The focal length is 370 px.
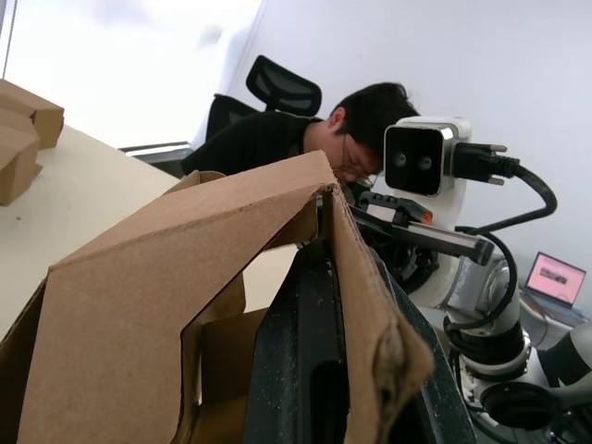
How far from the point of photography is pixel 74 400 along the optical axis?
7.3 cm

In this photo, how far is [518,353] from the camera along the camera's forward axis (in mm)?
312

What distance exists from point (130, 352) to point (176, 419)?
16 millimetres

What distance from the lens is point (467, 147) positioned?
0.647 feet

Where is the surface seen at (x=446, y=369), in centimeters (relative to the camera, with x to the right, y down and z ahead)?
(2.6, 2.6, 6.3)

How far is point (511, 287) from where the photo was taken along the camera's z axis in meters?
0.279

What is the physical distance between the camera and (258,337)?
0.060 metres

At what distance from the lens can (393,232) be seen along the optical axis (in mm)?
209

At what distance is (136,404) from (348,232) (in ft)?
0.179

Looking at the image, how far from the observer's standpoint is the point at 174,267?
73 millimetres

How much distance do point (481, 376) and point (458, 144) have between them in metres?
0.235

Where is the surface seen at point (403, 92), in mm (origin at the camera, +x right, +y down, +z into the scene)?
(259, -309, 879)

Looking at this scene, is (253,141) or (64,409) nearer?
(64,409)

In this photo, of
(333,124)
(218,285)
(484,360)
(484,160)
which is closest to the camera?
(218,285)

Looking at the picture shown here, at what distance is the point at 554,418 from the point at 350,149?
710mm

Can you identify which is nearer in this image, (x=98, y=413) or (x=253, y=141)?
(x=98, y=413)

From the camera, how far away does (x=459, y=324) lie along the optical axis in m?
0.294

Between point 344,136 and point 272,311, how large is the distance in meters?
0.898

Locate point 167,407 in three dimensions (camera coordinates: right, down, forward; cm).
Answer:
(-2.6, 3.8, 7.2)

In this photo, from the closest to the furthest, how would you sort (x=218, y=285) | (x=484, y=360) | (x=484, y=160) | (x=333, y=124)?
(x=218, y=285) → (x=484, y=160) → (x=484, y=360) → (x=333, y=124)

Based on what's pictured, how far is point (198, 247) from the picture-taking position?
0.073 m

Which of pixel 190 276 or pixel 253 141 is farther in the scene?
pixel 253 141
